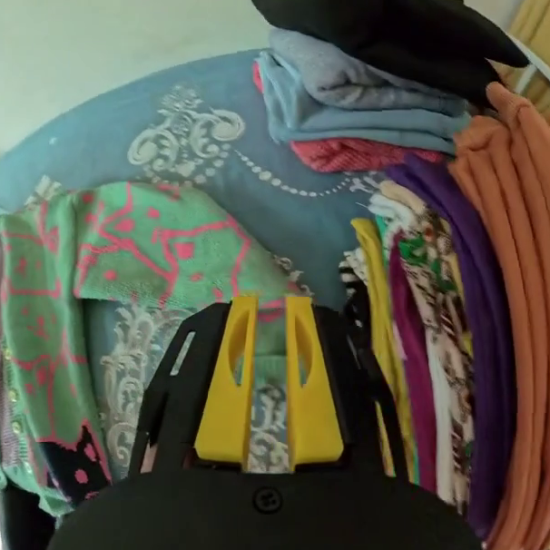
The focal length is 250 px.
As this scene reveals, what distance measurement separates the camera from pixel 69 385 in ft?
0.961

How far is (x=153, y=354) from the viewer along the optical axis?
0.314 metres

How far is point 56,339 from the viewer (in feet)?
1.005

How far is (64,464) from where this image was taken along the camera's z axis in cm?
24.5

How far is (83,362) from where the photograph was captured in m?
0.308

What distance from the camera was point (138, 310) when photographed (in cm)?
32.7
